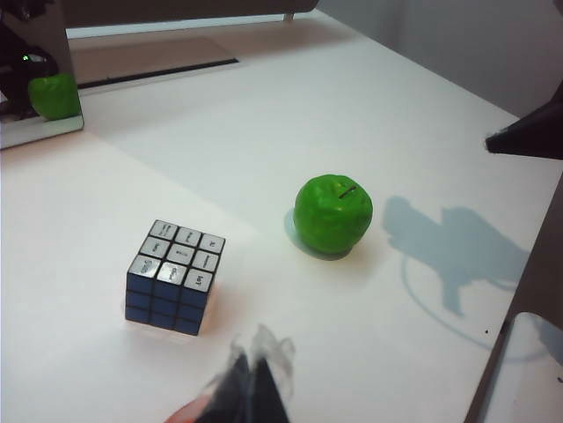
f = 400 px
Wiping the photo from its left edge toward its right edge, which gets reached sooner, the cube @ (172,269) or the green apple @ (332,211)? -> the cube
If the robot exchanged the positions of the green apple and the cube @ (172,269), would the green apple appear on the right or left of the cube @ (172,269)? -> left
